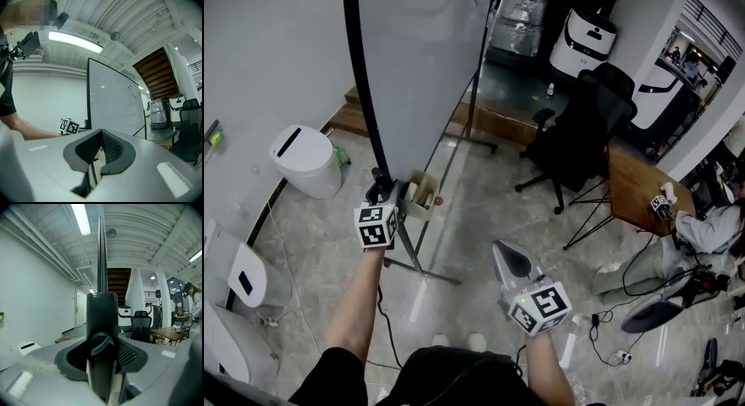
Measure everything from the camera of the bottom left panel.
I'm trying to tell which is farther from the camera, the point at column 148, row 309 or the point at column 125, row 277.
the point at column 125, row 277
Guess how far the point at column 48, row 283 is from the lens.
1.32 m
Estimate depth: the point at column 58, row 330.
1.64 m
For this image, determine the depth of the point at column 83, row 278.
2.26 m
